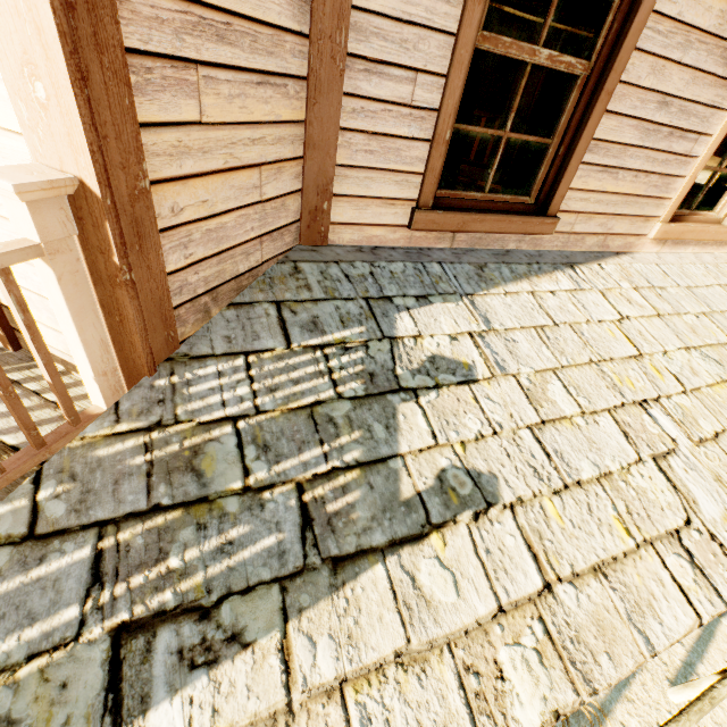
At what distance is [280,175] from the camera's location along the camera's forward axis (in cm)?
183

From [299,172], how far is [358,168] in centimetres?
35

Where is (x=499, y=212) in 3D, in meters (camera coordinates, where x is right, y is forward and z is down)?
(0.97, 2.61, -1.08)

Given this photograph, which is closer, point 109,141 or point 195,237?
point 109,141

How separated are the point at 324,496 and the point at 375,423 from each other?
400 millimetres

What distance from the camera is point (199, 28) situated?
118cm

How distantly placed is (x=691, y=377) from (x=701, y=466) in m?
0.76

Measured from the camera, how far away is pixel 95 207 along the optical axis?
1.09 m

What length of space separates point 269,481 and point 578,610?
126 cm

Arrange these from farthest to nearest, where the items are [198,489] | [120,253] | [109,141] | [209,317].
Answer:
[209,317]
[198,489]
[120,253]
[109,141]

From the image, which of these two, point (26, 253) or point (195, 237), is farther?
point (195, 237)

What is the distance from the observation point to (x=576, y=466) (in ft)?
5.82

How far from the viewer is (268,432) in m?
1.48

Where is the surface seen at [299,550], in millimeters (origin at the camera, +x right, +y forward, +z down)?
(-222, 1255, 645)

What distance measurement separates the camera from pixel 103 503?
1.19 metres

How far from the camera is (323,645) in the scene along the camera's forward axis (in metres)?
1.12

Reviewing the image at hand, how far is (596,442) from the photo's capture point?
190cm

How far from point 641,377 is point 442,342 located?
1.38 metres

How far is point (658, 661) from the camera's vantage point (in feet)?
14.2

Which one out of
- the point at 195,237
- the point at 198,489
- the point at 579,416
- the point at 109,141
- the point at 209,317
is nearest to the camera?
the point at 109,141

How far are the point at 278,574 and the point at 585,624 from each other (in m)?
1.15

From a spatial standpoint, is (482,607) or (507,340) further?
(507,340)

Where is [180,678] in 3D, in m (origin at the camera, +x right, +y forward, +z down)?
(-0.50, 1.00, 0.87)
